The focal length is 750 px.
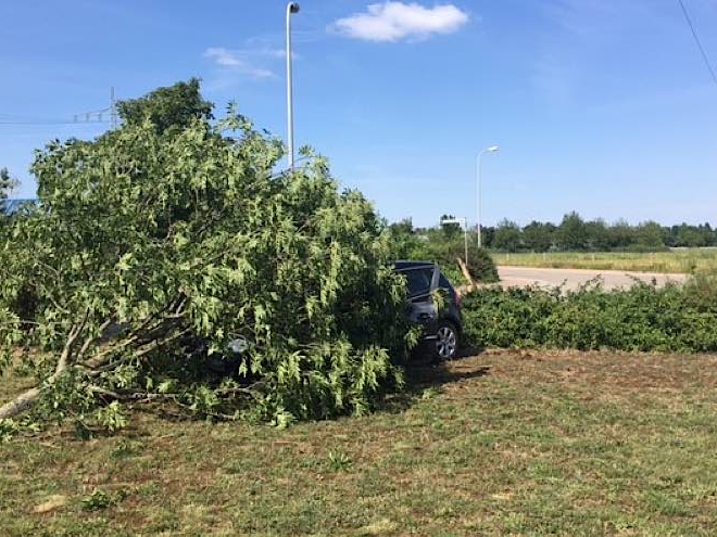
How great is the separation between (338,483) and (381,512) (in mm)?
704

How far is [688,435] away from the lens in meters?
6.67

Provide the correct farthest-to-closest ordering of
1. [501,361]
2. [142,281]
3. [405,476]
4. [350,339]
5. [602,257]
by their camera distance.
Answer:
[602,257], [501,361], [350,339], [142,281], [405,476]

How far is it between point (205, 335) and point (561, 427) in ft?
11.4

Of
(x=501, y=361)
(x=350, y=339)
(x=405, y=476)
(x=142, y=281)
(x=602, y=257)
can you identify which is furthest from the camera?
(x=602, y=257)

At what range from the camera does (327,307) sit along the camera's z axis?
766 cm

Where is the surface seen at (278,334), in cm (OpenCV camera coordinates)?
(-79, 65, 739)

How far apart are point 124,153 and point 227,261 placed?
1.99m

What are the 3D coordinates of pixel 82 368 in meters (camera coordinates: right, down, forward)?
(-2.71, 0.98, 7.37)

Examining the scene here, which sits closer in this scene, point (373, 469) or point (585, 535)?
point (585, 535)

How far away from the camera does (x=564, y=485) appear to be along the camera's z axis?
5.21 meters

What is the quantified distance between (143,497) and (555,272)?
46.5 m

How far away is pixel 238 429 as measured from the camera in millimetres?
7065

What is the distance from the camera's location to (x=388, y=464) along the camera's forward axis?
582cm

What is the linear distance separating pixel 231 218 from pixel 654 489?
4.70 metres

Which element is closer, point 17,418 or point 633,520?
point 633,520

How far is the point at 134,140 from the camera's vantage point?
811cm

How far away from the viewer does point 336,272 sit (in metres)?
7.42

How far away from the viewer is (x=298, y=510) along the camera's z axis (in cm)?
476

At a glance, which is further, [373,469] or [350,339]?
[350,339]

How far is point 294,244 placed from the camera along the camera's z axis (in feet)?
23.9

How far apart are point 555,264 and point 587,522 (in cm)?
5555

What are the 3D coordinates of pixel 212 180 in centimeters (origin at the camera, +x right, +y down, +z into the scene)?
(-149, -90, 766)
